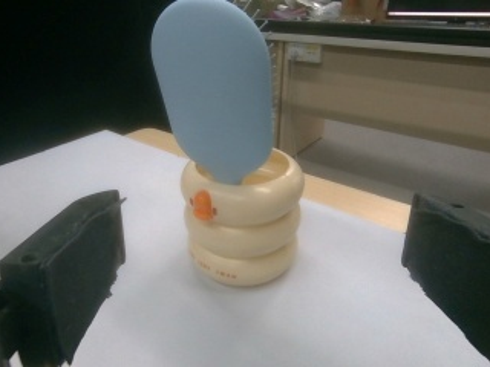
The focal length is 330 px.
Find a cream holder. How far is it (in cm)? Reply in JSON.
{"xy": [242, 217], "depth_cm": 24.8}
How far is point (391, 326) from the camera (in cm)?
25.2
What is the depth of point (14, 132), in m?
1.09
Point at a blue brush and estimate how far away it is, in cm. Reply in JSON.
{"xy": [209, 46], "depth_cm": 17.7}
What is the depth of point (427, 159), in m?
2.02
